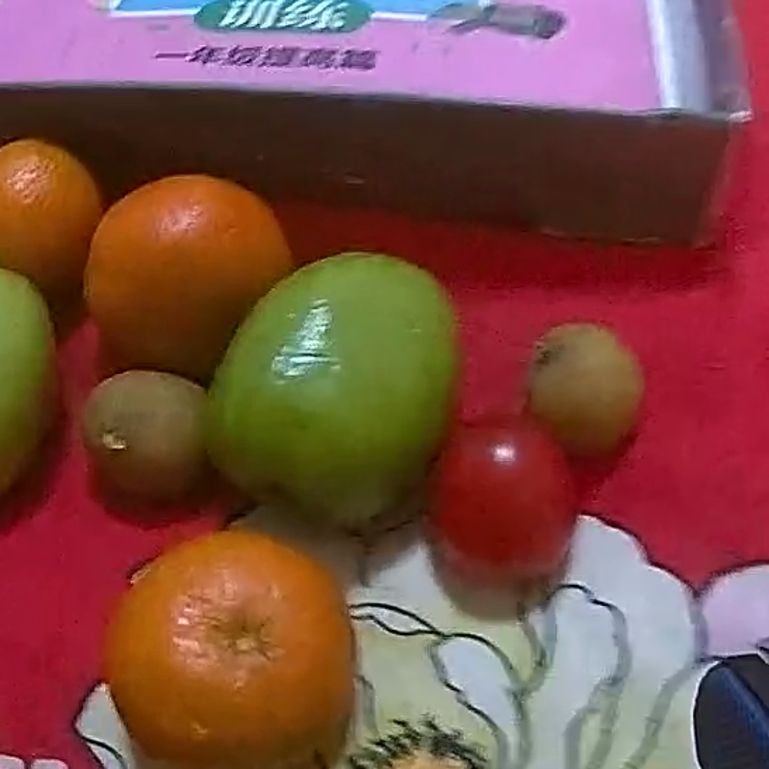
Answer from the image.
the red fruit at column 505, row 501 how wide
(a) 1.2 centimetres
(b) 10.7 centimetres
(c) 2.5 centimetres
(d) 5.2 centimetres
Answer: c
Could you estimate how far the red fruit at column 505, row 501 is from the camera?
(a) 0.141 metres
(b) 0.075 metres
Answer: a
